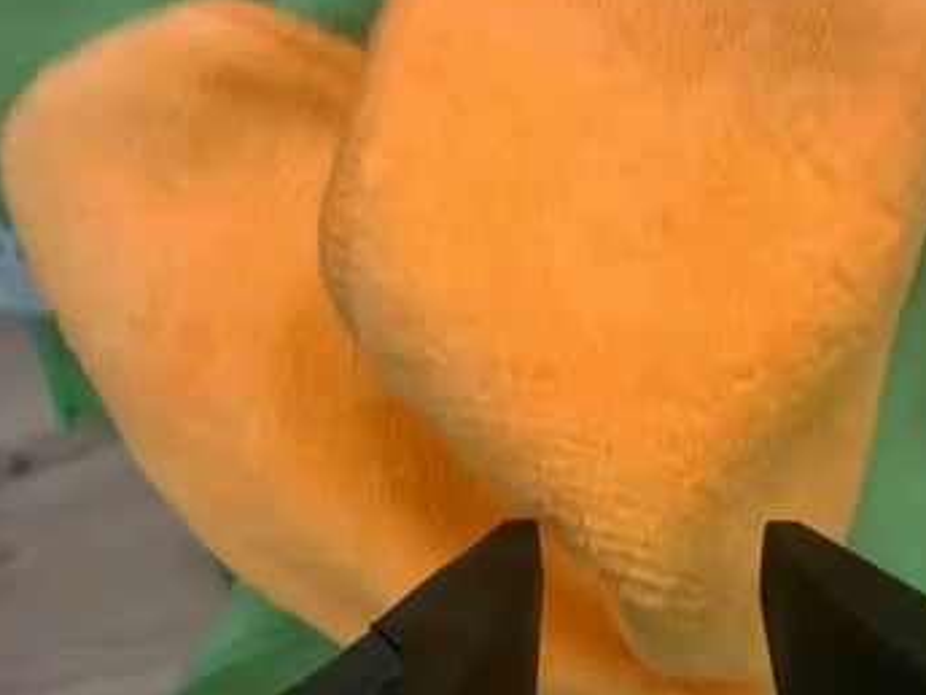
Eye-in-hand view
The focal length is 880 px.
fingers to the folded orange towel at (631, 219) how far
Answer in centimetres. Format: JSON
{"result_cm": 4.6}

